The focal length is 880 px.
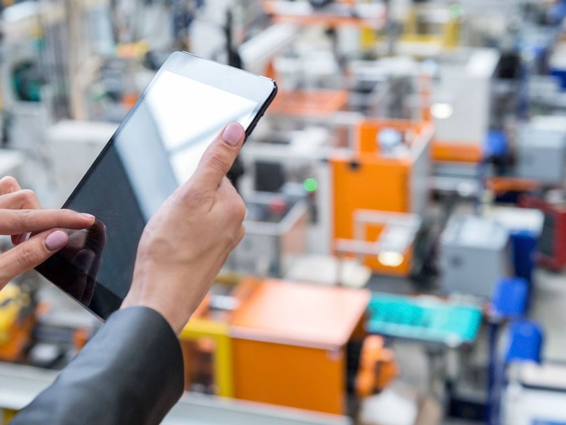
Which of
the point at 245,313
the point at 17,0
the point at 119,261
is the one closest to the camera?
the point at 119,261

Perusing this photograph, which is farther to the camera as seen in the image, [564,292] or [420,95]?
[420,95]

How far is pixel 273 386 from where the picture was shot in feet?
18.2

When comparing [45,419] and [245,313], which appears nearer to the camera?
[45,419]

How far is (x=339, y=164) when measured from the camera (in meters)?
9.28

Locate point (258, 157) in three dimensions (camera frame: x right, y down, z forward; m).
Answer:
(-0.25, -0.57, 9.11)

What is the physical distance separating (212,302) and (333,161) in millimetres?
3555

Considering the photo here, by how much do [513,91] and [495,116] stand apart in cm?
42

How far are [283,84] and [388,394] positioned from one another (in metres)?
6.46

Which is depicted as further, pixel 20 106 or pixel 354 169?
pixel 20 106

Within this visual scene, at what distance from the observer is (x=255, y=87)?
117cm

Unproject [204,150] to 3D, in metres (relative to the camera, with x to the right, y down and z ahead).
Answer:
(-0.10, -0.08, 1.08)

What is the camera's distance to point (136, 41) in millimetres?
13845

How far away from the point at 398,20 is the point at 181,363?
14.5 m

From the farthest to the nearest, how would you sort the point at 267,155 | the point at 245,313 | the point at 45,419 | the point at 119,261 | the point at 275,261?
the point at 267,155, the point at 275,261, the point at 245,313, the point at 119,261, the point at 45,419

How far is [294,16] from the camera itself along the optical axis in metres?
8.96

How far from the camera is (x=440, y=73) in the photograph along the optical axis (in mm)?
11439

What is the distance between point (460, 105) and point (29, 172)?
5.43m

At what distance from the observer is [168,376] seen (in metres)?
0.85

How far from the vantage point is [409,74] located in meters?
11.7

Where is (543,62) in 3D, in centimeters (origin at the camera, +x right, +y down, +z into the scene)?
(412, -238, 1412)

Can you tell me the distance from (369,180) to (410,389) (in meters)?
3.59

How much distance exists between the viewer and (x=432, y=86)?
1177 centimetres
